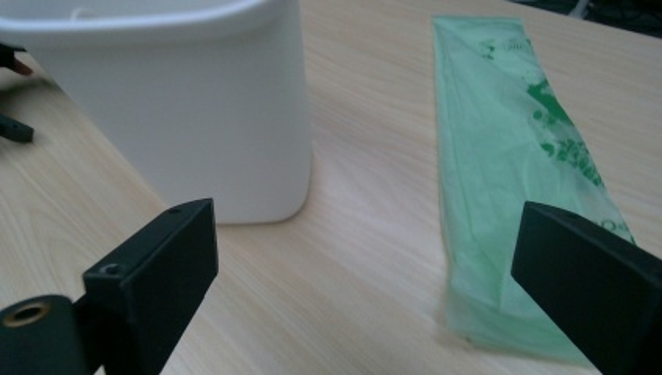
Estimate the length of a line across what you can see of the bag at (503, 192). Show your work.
Real size ≈ 12.0 cm
Opposite edges: (439, 195), (604, 188)
Apparent size = √((604 - 439)² + (195 - 188)²) = 165 px
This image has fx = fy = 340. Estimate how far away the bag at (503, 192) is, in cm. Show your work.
Distance = focal length × real size / apparent size = 340 × 12.0 / 165 = 24.7 cm
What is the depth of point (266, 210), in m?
0.231
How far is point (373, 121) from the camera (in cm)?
30.9
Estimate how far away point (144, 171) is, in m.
0.198
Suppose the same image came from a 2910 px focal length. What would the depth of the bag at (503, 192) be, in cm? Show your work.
Distance = focal length × real size / apparent size = 2910 × 12.0 / 165 = 211.6 cm
